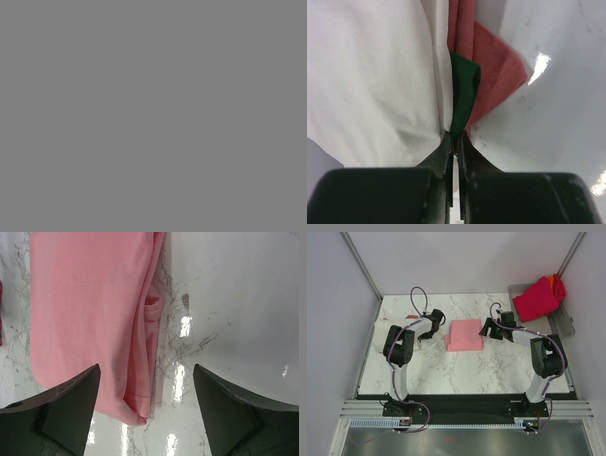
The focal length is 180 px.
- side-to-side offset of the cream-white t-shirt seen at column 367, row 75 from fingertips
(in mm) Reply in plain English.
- The left/right displacement of the cream-white t-shirt seen at column 367, row 75 relative to the tool tip is 89 mm to the left.
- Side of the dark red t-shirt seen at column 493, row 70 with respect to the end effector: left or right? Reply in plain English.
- Horizontally, the dark red t-shirt seen at column 493, row 70 is offset from the gripper to the right.
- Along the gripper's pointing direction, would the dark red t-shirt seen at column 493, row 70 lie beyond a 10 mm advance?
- yes
